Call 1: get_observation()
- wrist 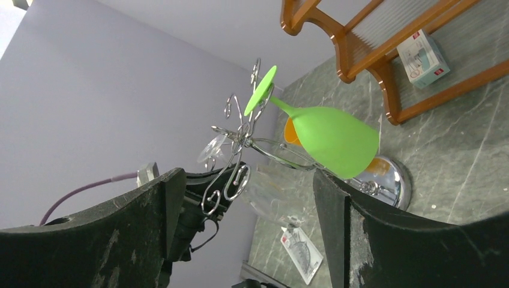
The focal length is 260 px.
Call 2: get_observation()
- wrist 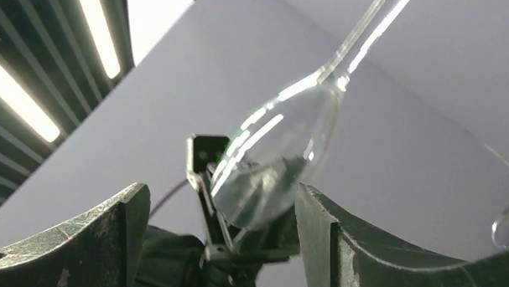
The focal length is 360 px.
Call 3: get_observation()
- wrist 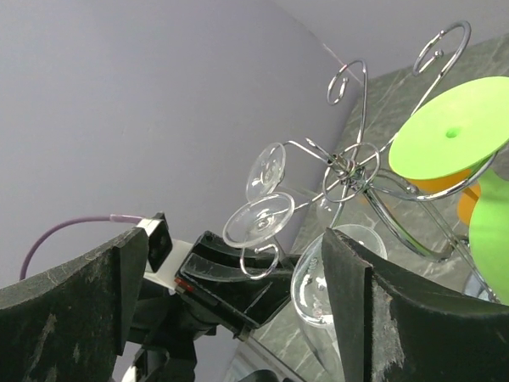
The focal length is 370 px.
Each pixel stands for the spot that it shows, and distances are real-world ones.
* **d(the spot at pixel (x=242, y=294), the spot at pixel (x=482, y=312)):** 304 millimetres
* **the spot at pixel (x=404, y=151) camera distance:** 223 millimetres
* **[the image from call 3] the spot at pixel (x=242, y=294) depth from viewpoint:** 353 millimetres
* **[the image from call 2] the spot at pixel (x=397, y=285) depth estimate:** 57 millimetres
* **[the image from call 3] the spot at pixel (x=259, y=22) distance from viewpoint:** 858 millimetres
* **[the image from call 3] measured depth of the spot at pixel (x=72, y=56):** 682 millimetres
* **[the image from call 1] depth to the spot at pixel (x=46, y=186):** 711 millimetres
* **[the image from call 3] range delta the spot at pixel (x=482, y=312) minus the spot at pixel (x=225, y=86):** -757 millimetres
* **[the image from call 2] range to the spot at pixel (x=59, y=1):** 2104 millimetres
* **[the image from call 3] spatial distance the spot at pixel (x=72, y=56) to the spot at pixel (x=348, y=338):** 742 millimetres
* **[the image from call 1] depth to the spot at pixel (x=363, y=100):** 659 millimetres
